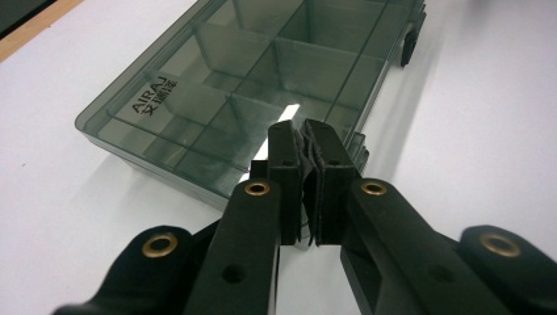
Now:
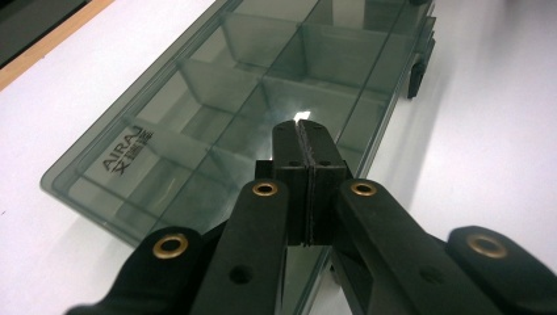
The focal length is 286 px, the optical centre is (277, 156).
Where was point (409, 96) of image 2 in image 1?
[402, 64]
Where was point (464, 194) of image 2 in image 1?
[447, 144]
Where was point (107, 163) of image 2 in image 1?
[136, 107]
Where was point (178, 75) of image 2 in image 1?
[193, 39]
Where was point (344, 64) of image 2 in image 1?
[345, 34]
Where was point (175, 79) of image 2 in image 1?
[191, 42]
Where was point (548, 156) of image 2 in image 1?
[517, 114]
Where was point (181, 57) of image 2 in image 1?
[197, 21]
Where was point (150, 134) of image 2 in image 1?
[174, 83]
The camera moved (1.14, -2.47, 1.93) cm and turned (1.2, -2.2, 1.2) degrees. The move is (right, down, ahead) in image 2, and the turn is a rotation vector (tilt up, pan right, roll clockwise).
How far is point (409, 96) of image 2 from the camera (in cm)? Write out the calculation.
Match in image 1: (402, 64)
Lens distortion: small
Corrected for the turn = (402, 64) rotated by (-1.2, 2.2, -1.2) degrees = (412, 66)
Disparity in y = 66 - 96 = -30 px
Pixels from centre = 66 - 156 = -90 px
Depth = (focal length × move down - pixels from centre × move ahead) / disparity = (286 × (-2.47) - (-90) × 1.93) / (-30) = (-706.42 - (-173.7)) / (-30) = -532.72 / (-30) = 17.8 cm
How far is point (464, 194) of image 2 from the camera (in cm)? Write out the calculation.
Match in image 1: (447, 144)
Lens distortion: small
Corrected for the turn = (447, 144) rotated by (-1.2, 2.2, -1.2) degrees = (462, 146)
Disparity in y = 146 - 194 = -48 px
Pixels from centre = 146 - 156 = -10 px
Depth = (focal length × move down - pixels from centre × move ahead) / disparity = (286 × (-2.47) - (-10) × 1.93) / (-48) = (-706.42 - (-19.3)) / (-48) = -687.12 / (-48) = 14.3 cm
